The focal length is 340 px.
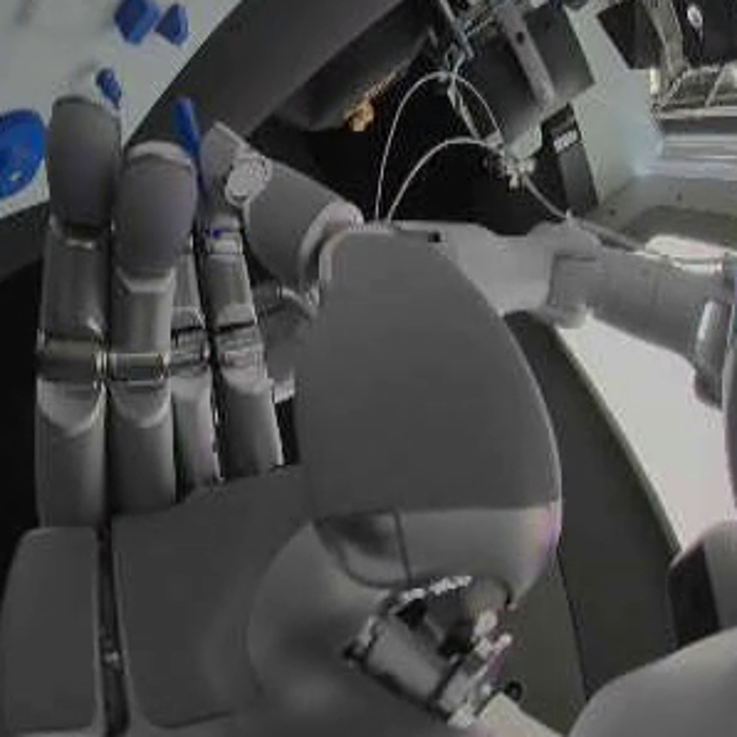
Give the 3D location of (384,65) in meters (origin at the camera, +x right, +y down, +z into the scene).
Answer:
(0.122, -0.996, 1.157)

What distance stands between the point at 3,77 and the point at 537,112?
146.5 cm

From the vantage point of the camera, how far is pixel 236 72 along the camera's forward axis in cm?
31.3

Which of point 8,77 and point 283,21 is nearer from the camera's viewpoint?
point 8,77

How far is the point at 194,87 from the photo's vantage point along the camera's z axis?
265 millimetres

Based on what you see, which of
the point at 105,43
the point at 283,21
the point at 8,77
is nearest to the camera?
the point at 8,77

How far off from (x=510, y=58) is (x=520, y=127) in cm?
21.9

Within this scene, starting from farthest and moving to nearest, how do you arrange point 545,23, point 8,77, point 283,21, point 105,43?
point 545,23, point 283,21, point 105,43, point 8,77

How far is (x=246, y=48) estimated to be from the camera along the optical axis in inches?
10.72

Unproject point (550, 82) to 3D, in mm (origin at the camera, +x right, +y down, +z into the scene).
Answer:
(733, -775, 973)

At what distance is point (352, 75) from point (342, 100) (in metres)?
0.098

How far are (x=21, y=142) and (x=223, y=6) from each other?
17.6 cm

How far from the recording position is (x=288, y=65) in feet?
1.363

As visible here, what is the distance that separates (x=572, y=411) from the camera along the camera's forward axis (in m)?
2.004

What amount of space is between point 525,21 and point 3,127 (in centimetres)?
153.3

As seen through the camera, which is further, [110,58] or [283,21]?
[283,21]

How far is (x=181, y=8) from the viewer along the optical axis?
12.8 centimetres

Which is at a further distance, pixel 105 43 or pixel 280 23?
pixel 280 23

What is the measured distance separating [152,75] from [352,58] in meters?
1.223

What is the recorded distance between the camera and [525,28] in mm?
902

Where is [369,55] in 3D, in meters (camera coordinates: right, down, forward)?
(0.060, -0.991, 1.094)

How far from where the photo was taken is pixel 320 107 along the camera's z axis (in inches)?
47.35

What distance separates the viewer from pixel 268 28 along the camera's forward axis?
0.265 metres
